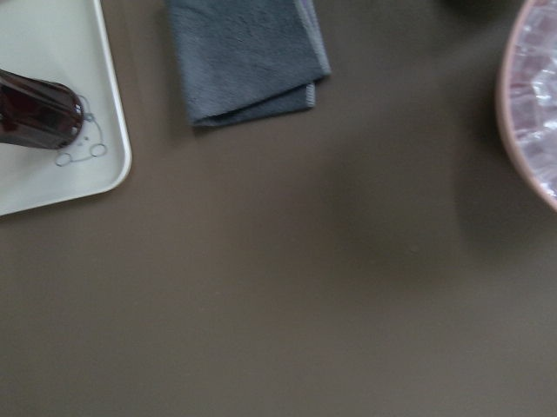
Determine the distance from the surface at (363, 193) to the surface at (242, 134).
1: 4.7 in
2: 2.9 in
1
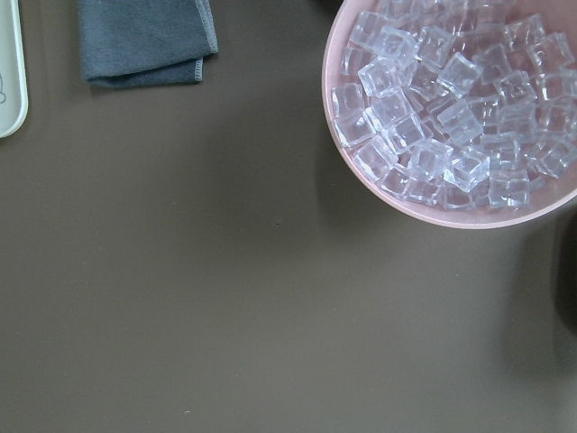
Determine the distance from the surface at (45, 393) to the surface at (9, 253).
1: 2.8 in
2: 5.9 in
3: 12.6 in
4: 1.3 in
2
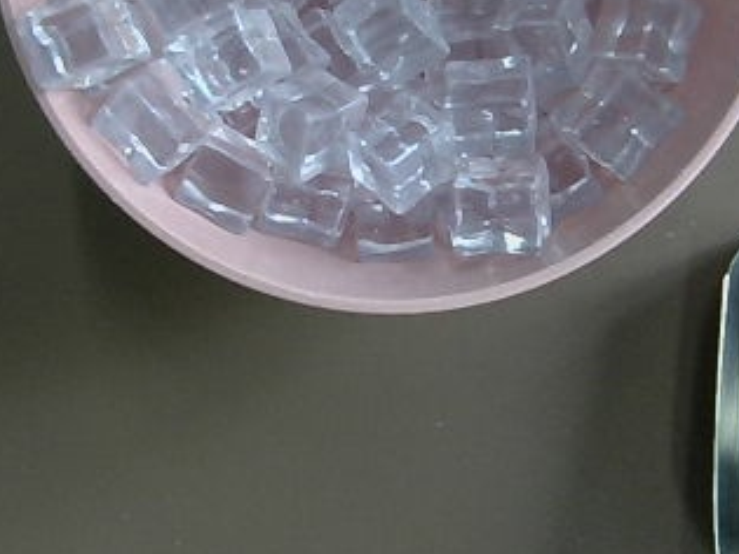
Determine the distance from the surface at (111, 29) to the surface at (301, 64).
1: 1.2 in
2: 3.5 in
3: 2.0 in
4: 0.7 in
3
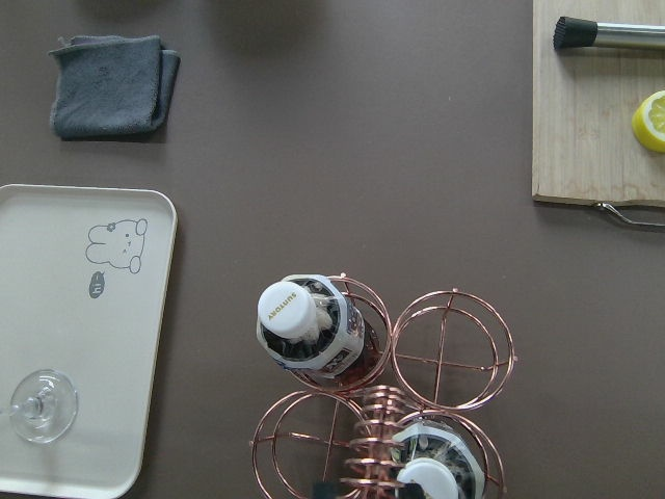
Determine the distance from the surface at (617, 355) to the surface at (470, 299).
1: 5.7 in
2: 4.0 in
1
